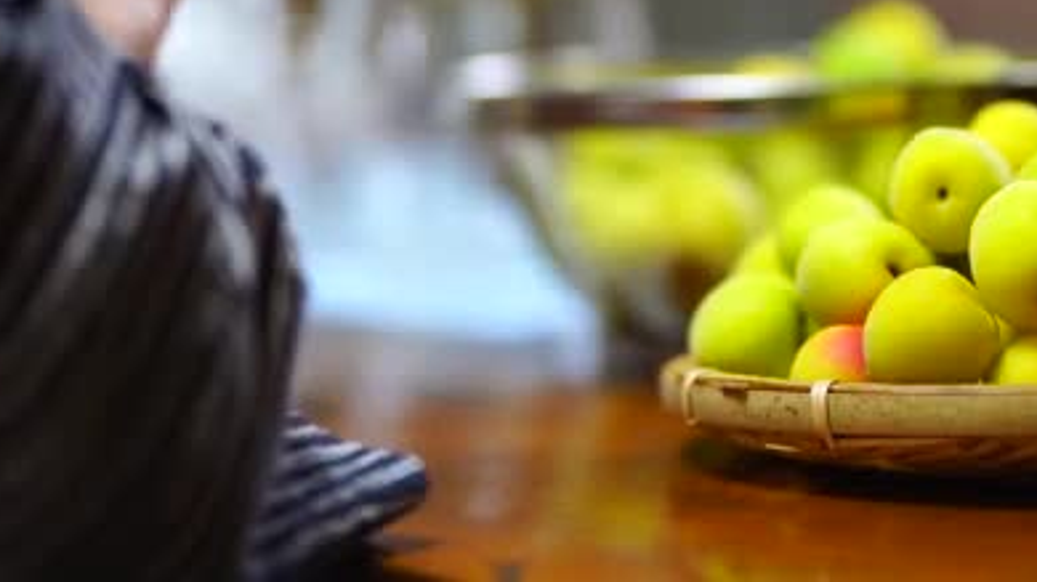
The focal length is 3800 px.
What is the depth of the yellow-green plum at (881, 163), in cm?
155.1
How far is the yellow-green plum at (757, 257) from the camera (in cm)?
128.8
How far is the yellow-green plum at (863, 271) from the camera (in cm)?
119.2
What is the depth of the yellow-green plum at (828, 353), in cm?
118.0
